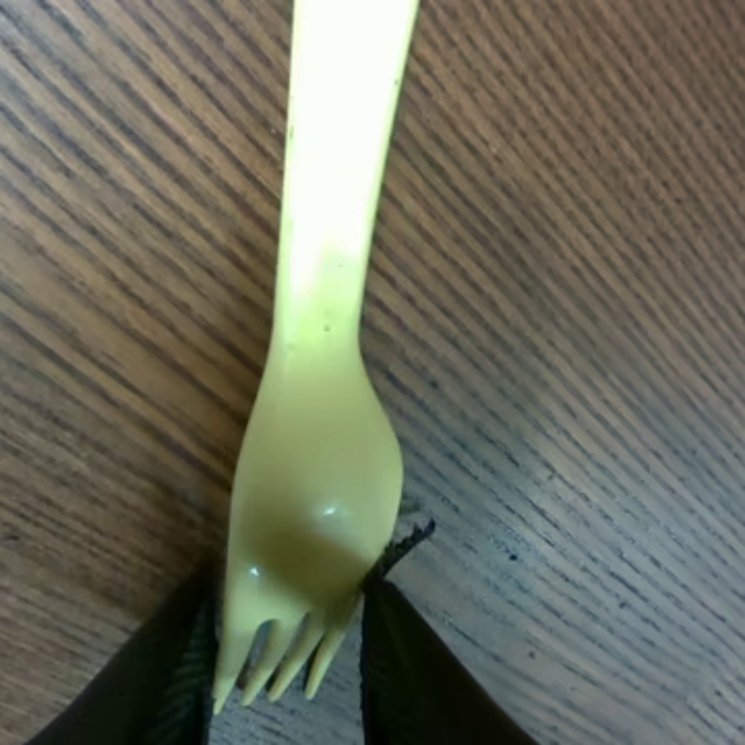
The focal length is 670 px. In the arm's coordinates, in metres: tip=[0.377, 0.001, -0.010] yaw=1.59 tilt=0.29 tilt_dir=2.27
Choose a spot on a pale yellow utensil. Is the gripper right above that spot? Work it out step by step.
Pale yellow utensil: pixel (319, 474)
Going straight down, the gripper lands at: (282, 608)
Gap right in the picture ≈ 0.005 m
Gap up in the picture ≈ 0.021 m
Picture right, in the arm's axes = (cos(yaw), sin(yaw)) = (cos(1.59), sin(1.59)) = (-0.019, 1.000)
Picture up, in the arm's axes = (-sin(yaw), cos(yaw)) = (-1.000, -0.019)
Move = gap right × picture right + gap up × picture up = 0.005 × (-0.019, 1.000) + 0.021 × (-1.000, -0.019) = (-0.021, 0.005) m
Target = tip + move = (0.377, 0.001) + (-0.021, 0.005) = (0.356, 0.006) m
Distance to move = √((-0.021)² + 0.005²) = 0.022 m
Lined up (within 0.02 m)? 0.022 ≥ 0.02, so no
